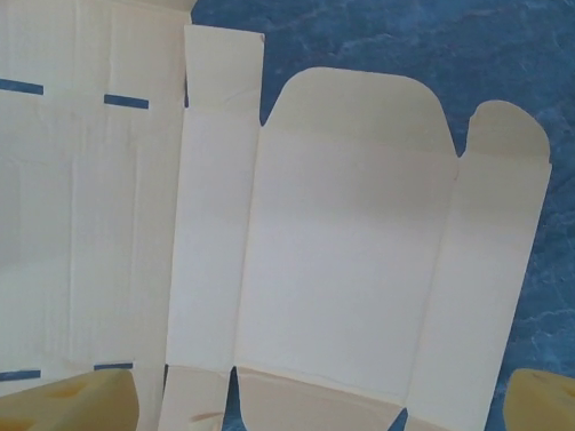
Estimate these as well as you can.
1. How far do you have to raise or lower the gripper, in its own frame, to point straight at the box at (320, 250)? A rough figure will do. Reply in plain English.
The TCP, moving up or down in gripper coordinates to center on the box at (320, 250), needs to go 5cm down.
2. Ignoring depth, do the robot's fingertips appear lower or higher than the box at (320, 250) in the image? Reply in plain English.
The robot's fingertips are lower in the image.
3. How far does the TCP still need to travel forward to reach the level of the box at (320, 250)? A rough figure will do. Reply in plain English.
In the gripper's forward direction, the gap from the tips to the box at (320, 250) measures 14cm.
